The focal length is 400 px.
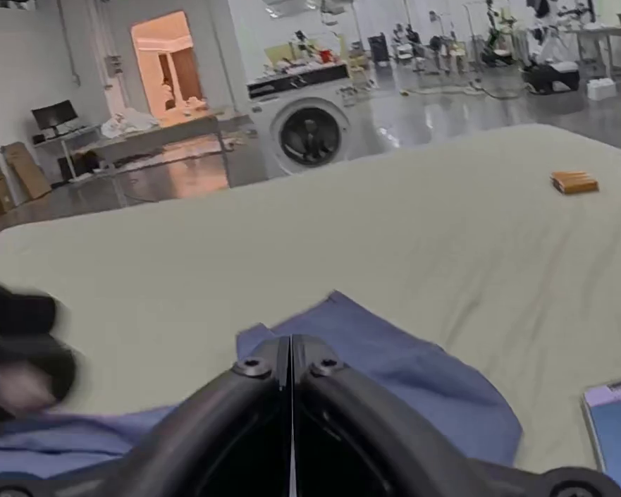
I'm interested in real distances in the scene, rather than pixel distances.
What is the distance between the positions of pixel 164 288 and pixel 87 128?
6.432 m

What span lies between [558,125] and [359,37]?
5.825m

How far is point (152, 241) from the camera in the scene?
923 mm

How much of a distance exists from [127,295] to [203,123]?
170.2cm

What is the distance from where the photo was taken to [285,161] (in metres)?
2.283

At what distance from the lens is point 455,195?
0.792 m

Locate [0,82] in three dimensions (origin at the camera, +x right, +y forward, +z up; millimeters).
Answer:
(-4646, 4401, 2213)

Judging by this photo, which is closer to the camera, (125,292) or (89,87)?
(125,292)

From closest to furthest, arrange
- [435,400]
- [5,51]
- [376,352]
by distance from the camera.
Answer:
[435,400], [376,352], [5,51]

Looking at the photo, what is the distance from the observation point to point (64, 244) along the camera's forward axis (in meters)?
1.020

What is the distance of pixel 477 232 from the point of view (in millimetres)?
635

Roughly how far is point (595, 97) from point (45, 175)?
7572 millimetres

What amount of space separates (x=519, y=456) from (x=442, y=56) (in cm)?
856.9

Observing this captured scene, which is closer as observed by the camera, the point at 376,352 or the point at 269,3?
the point at 376,352

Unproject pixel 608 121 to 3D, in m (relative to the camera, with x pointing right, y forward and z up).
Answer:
(2.570, 2.694, 0.938)

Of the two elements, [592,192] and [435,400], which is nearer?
[435,400]

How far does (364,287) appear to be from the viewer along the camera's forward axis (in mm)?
581

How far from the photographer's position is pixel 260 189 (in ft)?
3.718

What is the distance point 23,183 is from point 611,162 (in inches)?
249.45

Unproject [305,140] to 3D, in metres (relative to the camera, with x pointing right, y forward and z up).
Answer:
(-0.028, 2.310, 0.636)

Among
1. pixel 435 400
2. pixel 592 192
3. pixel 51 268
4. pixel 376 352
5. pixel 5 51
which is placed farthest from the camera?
pixel 5 51

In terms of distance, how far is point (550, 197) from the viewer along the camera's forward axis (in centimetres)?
66.9

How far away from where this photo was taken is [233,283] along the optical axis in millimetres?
675
